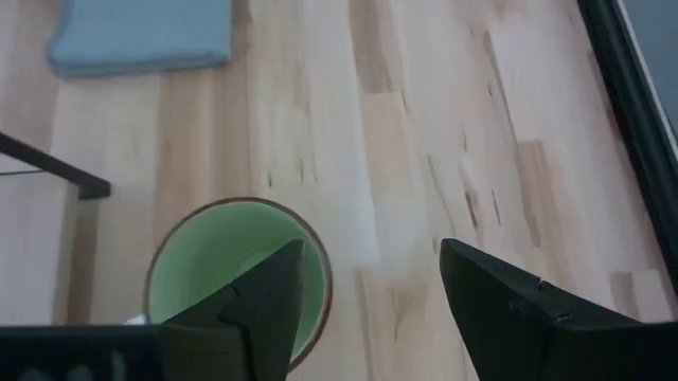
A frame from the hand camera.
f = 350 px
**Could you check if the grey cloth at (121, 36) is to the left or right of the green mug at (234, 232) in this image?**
Left

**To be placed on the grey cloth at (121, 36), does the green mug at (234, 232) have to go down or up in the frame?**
Up

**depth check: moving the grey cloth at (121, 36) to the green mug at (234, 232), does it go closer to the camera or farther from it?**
Closer

